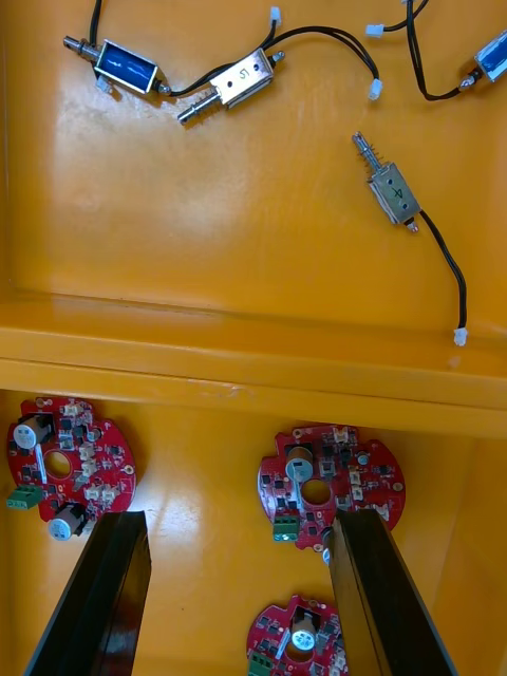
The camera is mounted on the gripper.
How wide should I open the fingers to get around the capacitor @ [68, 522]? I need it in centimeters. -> 2.1 cm
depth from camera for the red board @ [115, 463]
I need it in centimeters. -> 25.6 cm
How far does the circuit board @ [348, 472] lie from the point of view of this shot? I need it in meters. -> 0.254 m
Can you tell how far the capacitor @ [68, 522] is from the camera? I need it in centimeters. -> 25.6 cm
